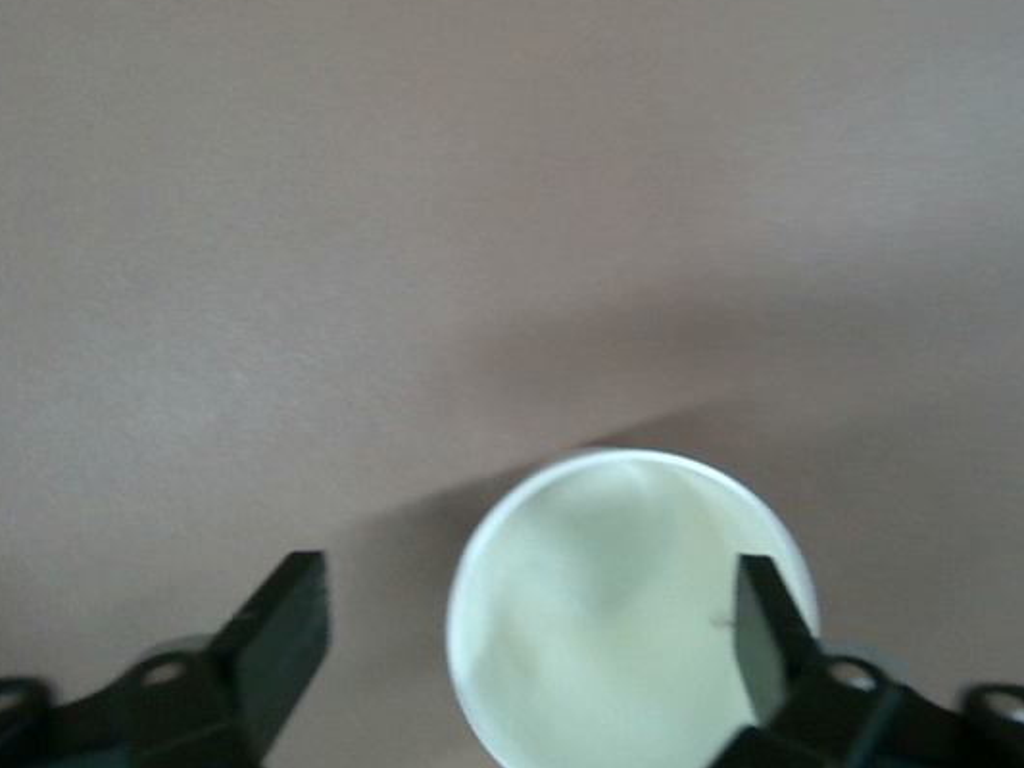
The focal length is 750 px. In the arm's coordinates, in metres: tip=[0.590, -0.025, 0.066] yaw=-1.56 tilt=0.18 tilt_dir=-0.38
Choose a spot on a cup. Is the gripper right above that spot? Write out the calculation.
Cup: at (590, 611)
Where the gripper would land: (529, 539)
Error right in the picture ≈ 0.019 m
Error up in the picture ≈ -0.022 m
Picture right, in the arm's axes = (cos(yaw), sin(yaw)) = (cos(-1.56), sin(-1.56)) = (0.011, -1.000)
Picture up, in the arm's axes = (-sin(yaw), cos(yaw)) = (1.000, 0.011)
Move = error right × picture right + error up × picture up = 0.019 × (0.011, -1.000) + (-0.022) × (1.000, 0.011) = (-0.022, -0.019) m
New position = tip + move = (0.590, -0.025) + (-0.022, -0.019) = (0.568, -0.044) m
Length of the move = √((-0.022)² + (-0.019)²) = 0.029 m
Lined up (within 0.02 m)? 0.029 ≥ 0.02, so no
